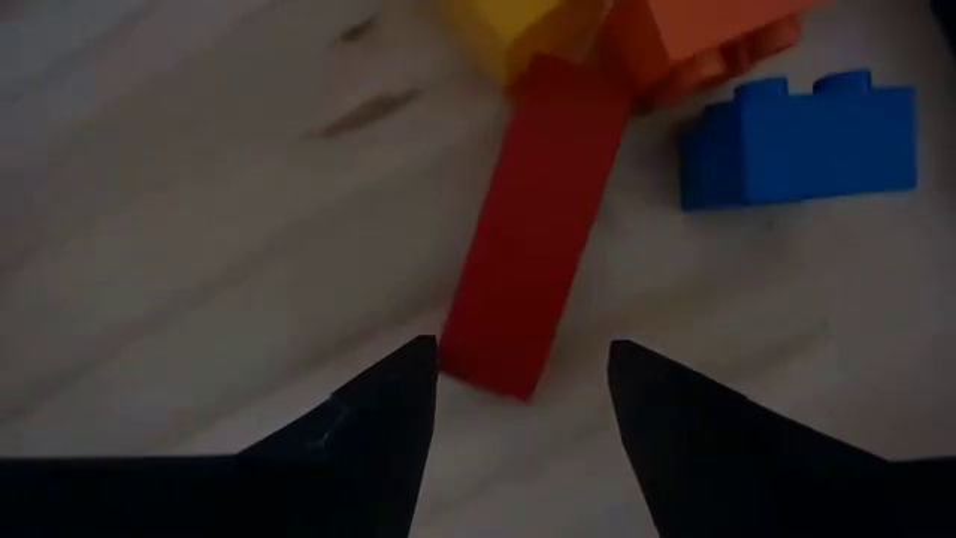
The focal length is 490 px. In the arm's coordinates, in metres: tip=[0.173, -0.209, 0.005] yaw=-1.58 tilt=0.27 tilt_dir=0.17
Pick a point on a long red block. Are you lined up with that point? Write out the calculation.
Long red block: at (572, 106)
Going straight down, the gripper lands at: (529, 350)
Error right in the picture ~ 0.009 m
Error up in the picture ~ 0.055 m
Picture right, in the arm's axes = (cos(yaw), sin(yaw)) = (cos(-1.58), sin(-1.58)) = (-0.009, -1.000)
Picture up, in the arm's axes = (-sin(yaw), cos(yaw)) = (1.000, -0.009)
Move = error right * picture right + error up * picture up = 0.009 * (-0.009, -1.000) + 0.055 * (1.000, -0.009) = (0.055, -0.009) m
Goal = tip + move = (0.173, -0.209) + (0.055, -0.009) = (0.228, -0.218) m
Distance to move = sqrt(0.055**2 + (-0.009)**2) = 0.056 m
Lined up (within 0.02 m)? 0.056 >= 0.02, so no
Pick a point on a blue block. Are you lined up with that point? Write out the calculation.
Blue block: at (778, 147)
Going straight down, the gripper lands at: (529, 350)
Error right in the picture ~ 0.047 m
Error up in the picture ~ 0.043 m
Picture right, in the arm's axes = (cos(yaw), sin(yaw)) = (cos(-1.58), sin(-1.58)) = (-0.009, -1.000)
Picture up, in the arm's axes = (-sin(yaw), cos(yaw)) = (1.000, -0.009)
Move = error right * picture right + error up * picture up = 0.047 * (-0.009, -1.000) + 0.043 * (1.000, -0.009) = (0.043, -0.047) m
Goal = tip + move = (0.173, -0.209) + (0.043, -0.047) = (0.216, -0.256) m
Distance to move = sqrt(0.043**2 + (-0.047)**2) = 0.064 m
Lined up (within 0.02 m)? 0.064 >= 0.02, so no
